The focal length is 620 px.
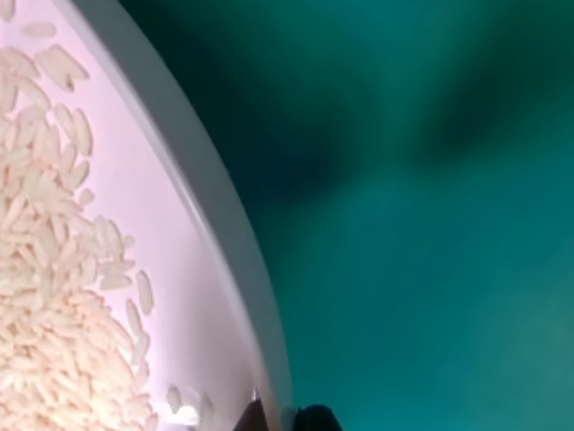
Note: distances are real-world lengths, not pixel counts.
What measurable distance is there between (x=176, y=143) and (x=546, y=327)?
9.2cm

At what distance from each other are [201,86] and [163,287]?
58 millimetres

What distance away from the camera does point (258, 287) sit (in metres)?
0.08

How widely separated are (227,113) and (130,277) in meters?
0.05

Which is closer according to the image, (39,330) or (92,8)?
(92,8)

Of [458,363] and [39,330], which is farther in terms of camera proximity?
[458,363]

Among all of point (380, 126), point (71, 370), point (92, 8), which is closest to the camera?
point (92, 8)

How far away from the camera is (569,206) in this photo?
0.392 feet

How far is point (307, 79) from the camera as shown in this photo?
12.9cm

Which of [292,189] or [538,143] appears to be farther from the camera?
[292,189]

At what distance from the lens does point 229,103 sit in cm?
13.7

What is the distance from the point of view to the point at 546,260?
0.409ft

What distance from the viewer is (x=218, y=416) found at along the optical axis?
98 mm

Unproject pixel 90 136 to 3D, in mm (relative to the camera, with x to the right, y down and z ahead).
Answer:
(-30, -12, 96)

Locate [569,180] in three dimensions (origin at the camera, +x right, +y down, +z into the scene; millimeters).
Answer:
(54, -7, 118)

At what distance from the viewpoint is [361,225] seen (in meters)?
0.14

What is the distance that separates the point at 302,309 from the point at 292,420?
6.5 centimetres

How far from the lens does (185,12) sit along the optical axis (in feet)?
0.44

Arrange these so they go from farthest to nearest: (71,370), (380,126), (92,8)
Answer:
(380,126), (71,370), (92,8)

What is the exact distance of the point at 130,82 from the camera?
0.241 feet

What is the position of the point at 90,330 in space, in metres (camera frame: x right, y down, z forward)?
(-0.033, 0.019, 0.104)
